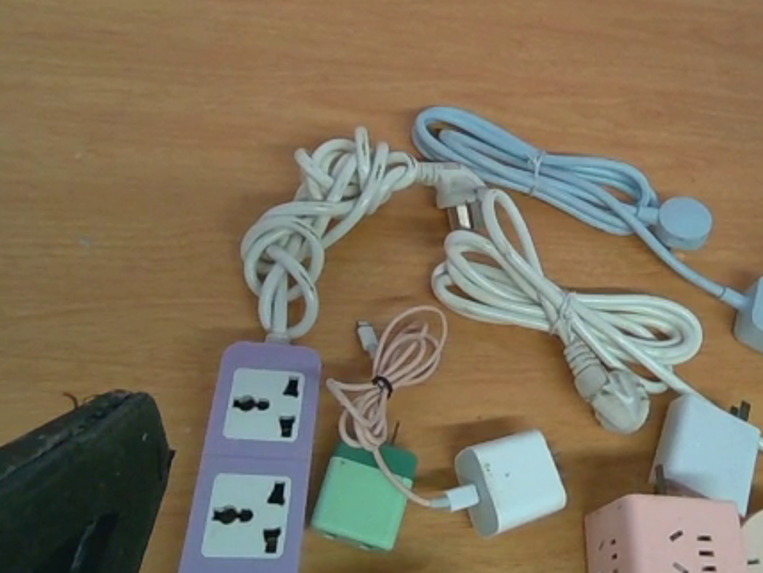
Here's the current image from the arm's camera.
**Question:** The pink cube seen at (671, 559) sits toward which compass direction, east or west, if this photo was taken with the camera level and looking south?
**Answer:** West.

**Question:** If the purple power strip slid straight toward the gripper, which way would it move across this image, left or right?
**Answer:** Right.

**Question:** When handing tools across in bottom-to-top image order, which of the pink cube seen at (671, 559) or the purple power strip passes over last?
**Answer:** The purple power strip.

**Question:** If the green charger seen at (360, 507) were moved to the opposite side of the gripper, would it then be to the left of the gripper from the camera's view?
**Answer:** No.

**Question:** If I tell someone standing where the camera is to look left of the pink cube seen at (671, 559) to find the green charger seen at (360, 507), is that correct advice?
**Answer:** Yes.

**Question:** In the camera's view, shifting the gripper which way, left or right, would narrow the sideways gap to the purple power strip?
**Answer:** Left.

